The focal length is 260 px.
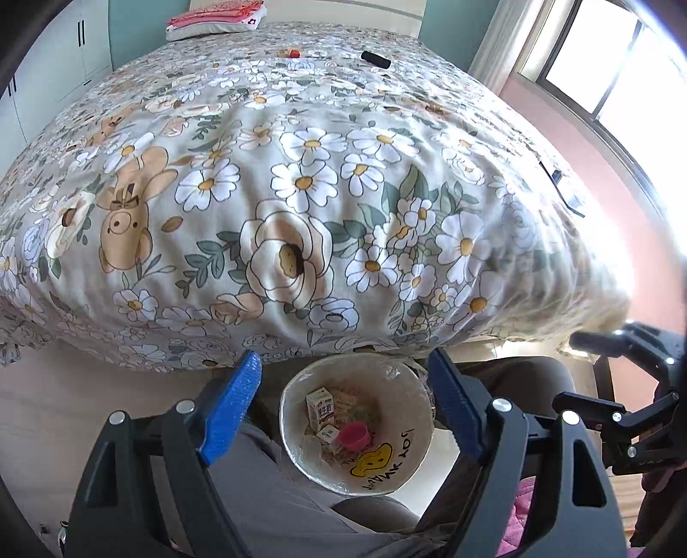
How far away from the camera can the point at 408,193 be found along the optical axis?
24.4cm

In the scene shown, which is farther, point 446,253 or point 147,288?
point 446,253

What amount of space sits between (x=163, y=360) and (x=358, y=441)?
1.416ft

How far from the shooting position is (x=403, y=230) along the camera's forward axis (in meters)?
0.239

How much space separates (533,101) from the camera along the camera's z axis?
1.081 m

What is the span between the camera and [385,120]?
31.5cm

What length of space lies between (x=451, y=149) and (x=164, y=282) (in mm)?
360

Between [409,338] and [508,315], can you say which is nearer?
[409,338]

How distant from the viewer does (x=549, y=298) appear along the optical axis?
29.2 centimetres

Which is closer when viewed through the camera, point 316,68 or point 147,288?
point 147,288

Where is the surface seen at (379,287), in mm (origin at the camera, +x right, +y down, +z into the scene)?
(31, 2, 245)

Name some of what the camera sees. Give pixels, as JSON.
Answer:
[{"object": "white lined trash bin", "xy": [296, 447]}]

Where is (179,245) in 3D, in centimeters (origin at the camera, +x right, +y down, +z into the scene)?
(-14.1, -3.4, 18.7)

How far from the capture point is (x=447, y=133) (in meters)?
0.329

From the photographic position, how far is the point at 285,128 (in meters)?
0.256

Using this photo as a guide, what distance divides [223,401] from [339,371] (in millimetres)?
407

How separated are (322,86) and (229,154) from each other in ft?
0.968

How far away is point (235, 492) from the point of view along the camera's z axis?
0.572 ft
